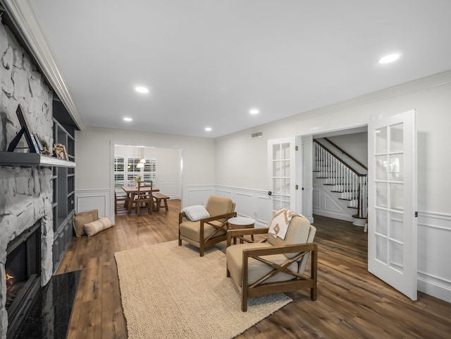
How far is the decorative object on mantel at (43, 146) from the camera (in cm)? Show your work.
Edge pixels: (37, 135), (45, 155)
Physical span ≈ 20.7 cm
Span in pixels = √((45 - 37)² + (155 - 135)²) = 22 px
Focal length ≈ 200 px
Depth = focal length · physical span / span in pixels = 200 · 20.7 / 22 = 188.2 cm
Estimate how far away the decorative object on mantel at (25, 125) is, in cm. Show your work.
Edge pixels: (18, 104), (39, 153)
Physical span ≈ 38.2 cm
Span in pixels = √((39 - 18)² + (153 - 104)²) = 53 px
Depth = focal length · physical span / span in pixels = 200 · 38.2 / 53 = 144.2 cm
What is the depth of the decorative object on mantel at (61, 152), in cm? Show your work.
Edge pixels: (60, 143), (60, 158)
Physical span ≈ 19.6 cm
Span in pixels = 158 - 143 = 15 px
Depth = focal length · physical span / span in pixels = 200 · 19.6 / 15 = 261.3 cm
